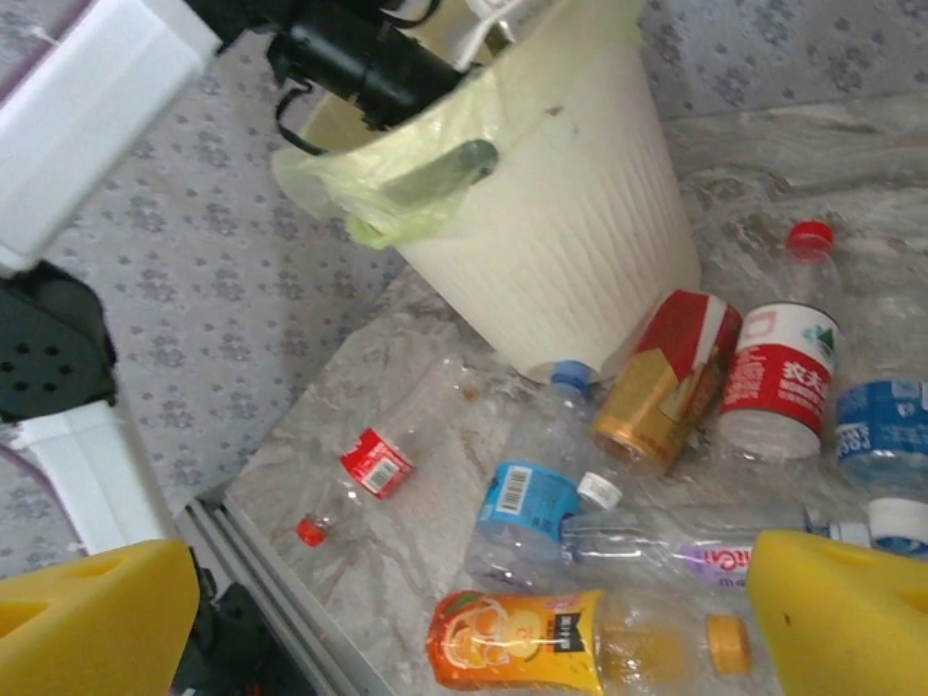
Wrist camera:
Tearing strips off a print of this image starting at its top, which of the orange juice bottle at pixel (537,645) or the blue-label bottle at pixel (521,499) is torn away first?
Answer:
The blue-label bottle.
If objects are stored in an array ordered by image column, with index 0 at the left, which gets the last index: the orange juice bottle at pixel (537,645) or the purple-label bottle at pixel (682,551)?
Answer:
The purple-label bottle.
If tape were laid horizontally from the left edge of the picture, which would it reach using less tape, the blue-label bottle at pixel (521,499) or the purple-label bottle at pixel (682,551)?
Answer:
The blue-label bottle.
